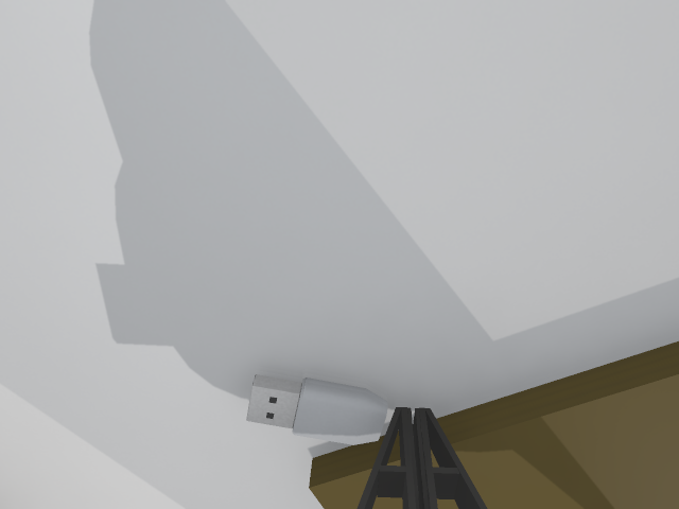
Comparing how far the USB stick at x=318, y=409 and point x=333, y=14 are from the camera, the nearer is point x=333, y=14.
For point x=366, y=10 versus point x=640, y=449, the deeper object is point x=640, y=449.
Seen from the camera, point x=284, y=203 lies at a depth of 117 millimeters.
Point x=608, y=320 appears at a camera distance of 126 millimeters.
Point x=52, y=152 has a depth from the camera of 114 millimeters.
